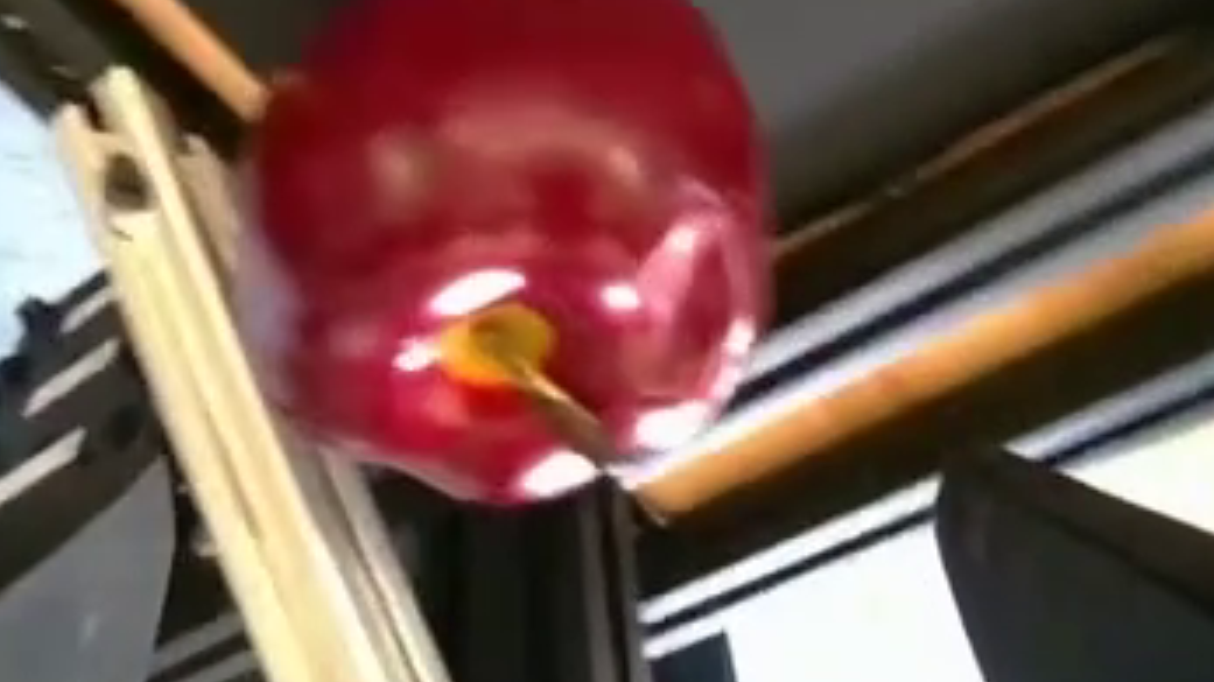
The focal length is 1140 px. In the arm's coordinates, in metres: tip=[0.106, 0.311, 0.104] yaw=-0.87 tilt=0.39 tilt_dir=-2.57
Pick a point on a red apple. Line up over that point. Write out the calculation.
Red apple: at (512, 215)
Where the gripper would land: (575, 334)
Offset right in the picture ≈ -0.007 m
Offset up in the picture ≈ 0.013 m
Picture right, in the arm's axes = (cos(yaw), sin(yaw)) = (cos(-0.87), sin(-0.87)) = (0.645, -0.764)
Picture up, in the arm's axes = (-sin(yaw), cos(yaw)) = (0.764, 0.645)
Move = offset right * picture right + offset up * picture up = -0.007 * (0.645, -0.764) + 0.013 * (0.764, 0.645) = (0.005, 0.014) m
Goal = tip + move = (0.106, 0.311) + (0.005, 0.014) = (0.111, 0.325) m
Length of the move = sqrt(0.005^2 + 0.014^2) = 0.015 m
Already lined up (within 0.02 m)? 0.015 < 0.02, so yes
